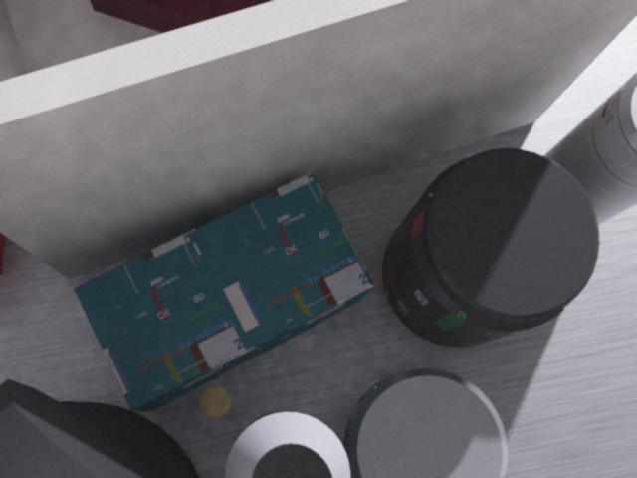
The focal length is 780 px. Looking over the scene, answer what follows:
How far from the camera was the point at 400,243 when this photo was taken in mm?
395

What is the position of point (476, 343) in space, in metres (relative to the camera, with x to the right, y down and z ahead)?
(0.085, 0.056, 0.419)

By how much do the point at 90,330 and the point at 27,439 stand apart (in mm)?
164

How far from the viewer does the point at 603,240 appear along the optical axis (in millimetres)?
474

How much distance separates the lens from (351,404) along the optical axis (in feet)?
1.45

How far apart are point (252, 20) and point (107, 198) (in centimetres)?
12.4

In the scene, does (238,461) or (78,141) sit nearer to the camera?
(78,141)

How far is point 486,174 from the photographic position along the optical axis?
352mm

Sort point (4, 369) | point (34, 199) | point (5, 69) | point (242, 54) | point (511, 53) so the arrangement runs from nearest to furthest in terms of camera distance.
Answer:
1. point (242, 54)
2. point (34, 199)
3. point (511, 53)
4. point (5, 69)
5. point (4, 369)

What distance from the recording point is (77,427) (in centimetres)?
33.5

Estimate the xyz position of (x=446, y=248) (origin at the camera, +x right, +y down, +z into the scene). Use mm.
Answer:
(57, 4, 343)

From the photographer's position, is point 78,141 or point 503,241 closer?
point 78,141

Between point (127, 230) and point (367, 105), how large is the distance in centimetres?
14.1

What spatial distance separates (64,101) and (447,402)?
0.26 meters

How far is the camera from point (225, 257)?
1.256 feet

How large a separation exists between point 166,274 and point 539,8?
208 mm

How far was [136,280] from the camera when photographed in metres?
0.38

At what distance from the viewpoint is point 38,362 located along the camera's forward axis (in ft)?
1.43

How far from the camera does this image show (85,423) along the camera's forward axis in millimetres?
358

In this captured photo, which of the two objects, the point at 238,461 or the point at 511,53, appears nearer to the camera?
the point at 238,461

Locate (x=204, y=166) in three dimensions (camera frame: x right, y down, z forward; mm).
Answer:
(-50, -32, 342)

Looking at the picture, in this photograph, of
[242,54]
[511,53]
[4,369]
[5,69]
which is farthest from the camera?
[4,369]

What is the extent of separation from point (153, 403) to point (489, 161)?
0.20 metres
